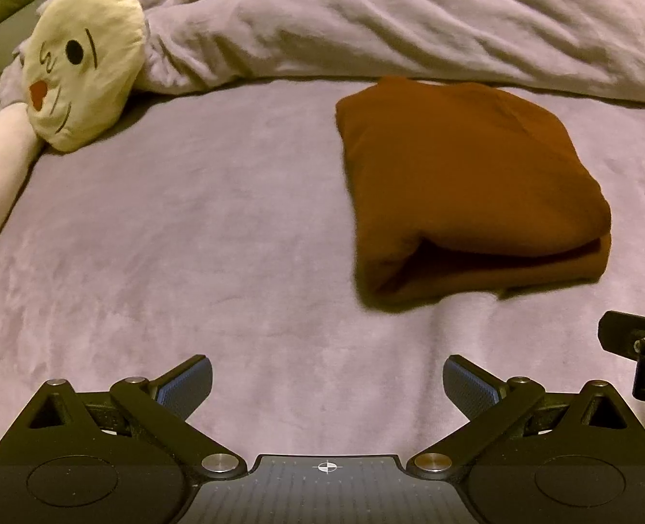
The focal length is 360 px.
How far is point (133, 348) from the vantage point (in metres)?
0.279

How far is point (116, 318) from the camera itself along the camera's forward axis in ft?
0.982

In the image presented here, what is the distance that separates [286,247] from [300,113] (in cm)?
20.6

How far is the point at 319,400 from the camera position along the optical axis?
24.2 centimetres

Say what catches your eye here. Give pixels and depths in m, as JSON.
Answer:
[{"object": "lilac bed cover", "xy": [190, 251], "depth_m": 0.332}, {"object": "brown garment", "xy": [465, 183], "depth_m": 0.253}, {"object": "cream plush toy", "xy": [83, 82], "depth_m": 0.408}]

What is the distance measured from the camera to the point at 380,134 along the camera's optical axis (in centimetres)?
31.9

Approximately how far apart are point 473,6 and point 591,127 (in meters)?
0.230

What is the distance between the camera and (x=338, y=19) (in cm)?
41.1

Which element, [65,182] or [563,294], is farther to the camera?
[65,182]

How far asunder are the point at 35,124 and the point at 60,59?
0.499 ft

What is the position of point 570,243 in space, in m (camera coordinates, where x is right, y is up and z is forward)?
(0.192, 0.015, 0.232)

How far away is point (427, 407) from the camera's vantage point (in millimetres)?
226

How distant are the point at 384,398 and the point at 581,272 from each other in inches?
7.62

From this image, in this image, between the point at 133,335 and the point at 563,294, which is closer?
the point at 563,294

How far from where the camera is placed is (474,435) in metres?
0.068

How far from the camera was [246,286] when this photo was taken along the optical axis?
30.2cm

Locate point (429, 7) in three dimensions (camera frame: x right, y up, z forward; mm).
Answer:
(144, 347, 386)

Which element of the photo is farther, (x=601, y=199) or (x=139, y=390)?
(x=601, y=199)
